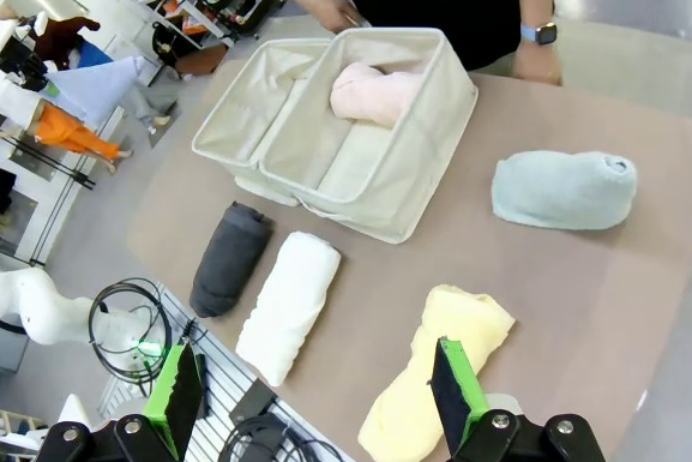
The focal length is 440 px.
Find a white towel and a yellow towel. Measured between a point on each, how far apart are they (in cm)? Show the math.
White towel: pixel (290, 300), depth: about 60.8 cm
Yellow towel: pixel (399, 432), depth: about 44.1 cm
Gap across the image: about 17.9 cm
Depth gap = 60.8 - 44.1 = 16.7 cm
Straight-line distance = sqrt(gap across the image^2 + depth gap^2) = sqrt(17.9^2 + 16.7^2) = 24.5 cm
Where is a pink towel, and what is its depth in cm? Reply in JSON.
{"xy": [365, 94], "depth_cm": 62.0}
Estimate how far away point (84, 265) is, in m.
3.296
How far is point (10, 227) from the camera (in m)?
3.662
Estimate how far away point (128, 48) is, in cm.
374.9
